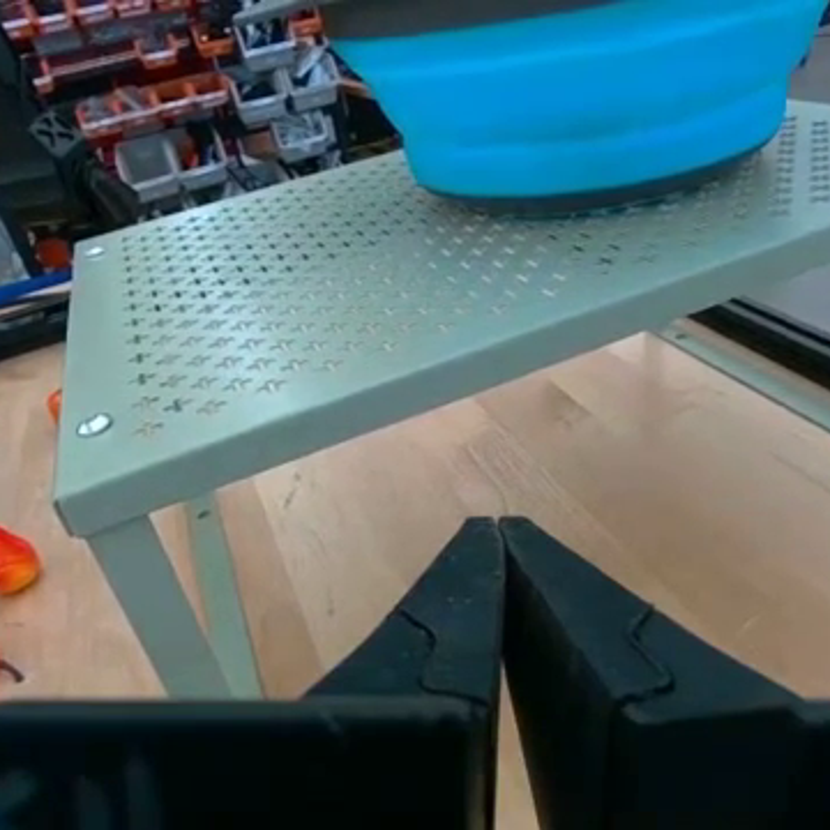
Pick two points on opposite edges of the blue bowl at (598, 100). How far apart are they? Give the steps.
True size ~ 13.1 cm
Edge pixels: (394, 122), (790, 76)
Size in pixels = sqrt((790 - 394)**2 + (122 - 76)**2) = 399 px
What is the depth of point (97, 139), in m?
2.153
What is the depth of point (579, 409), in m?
0.428
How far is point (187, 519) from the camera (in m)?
0.405
